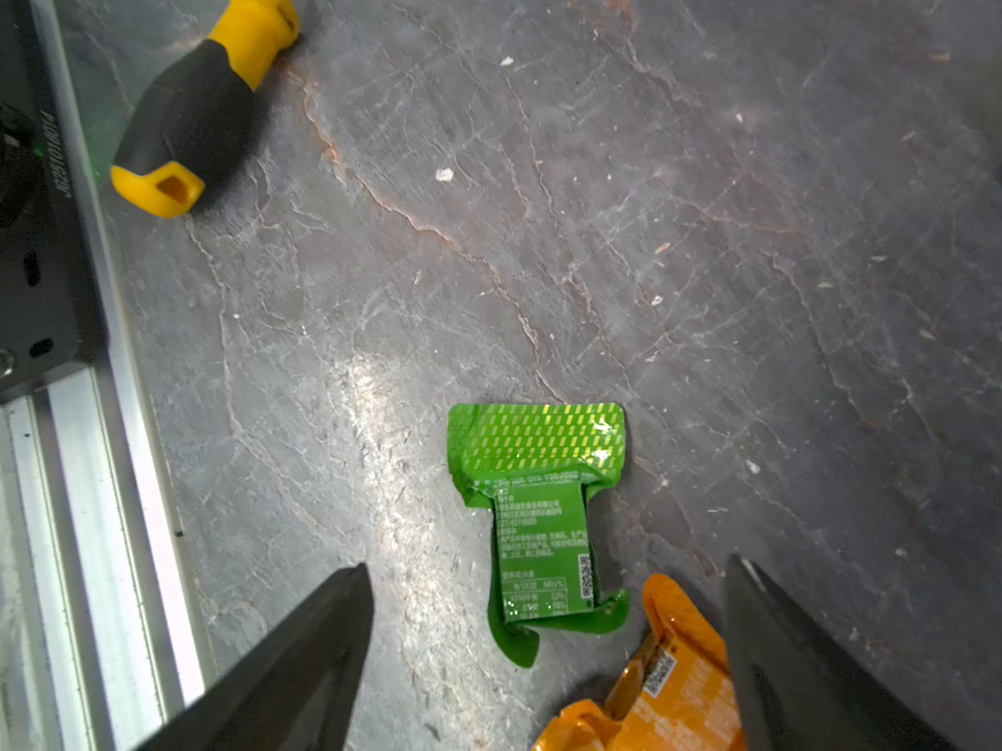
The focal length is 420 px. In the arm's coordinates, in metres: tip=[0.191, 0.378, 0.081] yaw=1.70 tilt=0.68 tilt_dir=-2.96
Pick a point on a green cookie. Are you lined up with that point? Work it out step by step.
Green cookie: pixel (540, 541)
Where the gripper would land if it went straight down: (548, 557)
Error right in the image ≈ -0.002 m
Error up in the image ≈ 0.005 m
Image right, in the arm's axes = (cos(yaw), sin(yaw)) = (cos(1.70), sin(1.70)) = (-0.129, 0.992)
Image up, in the arm's axes = (-sin(yaw), cos(yaw)) = (-0.992, -0.129)
Move = error right × image right + error up × image up = -0.002 × (-0.129, 0.992) + 0.005 × (-0.992, -0.129) = (-0.005, -0.003) m
New position = tip + move = (0.191, 0.378) + (-0.005, -0.003) = (0.186, 0.375) m
Length of the move = √((-0.005)² + (-0.003)²) = 0.006 m
Lined up (within 0.02 m)? 0.006 < 0.02, so yes
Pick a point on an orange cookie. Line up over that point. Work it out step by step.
Orange cookie: pixel (663, 689)
Where the gripper would land if it went straight down: (548, 557)
Error right in the image ≈ 0.037 m
Error up in the image ≈ -0.038 m
Image right, in the arm's axes = (cos(yaw), sin(yaw)) = (cos(1.70), sin(1.70)) = (-0.129, 0.992)
Image up, in the arm's axes = (-sin(yaw), cos(yaw)) = (-0.992, -0.129)
Move = error right × image right + error up × image up = 0.037 × (-0.129, 0.992) + (-0.038) × (-0.992, -0.129) = (0.033, 0.042) m
New position = tip + move = (0.191, 0.378) + (0.033, 0.042) = (0.224, 0.420) m
Length of the move = √(0.033² + 0.042²) = 0.053 m
Lined up already (within 0.02 m)? 0.053 ≥ 0.02, so no
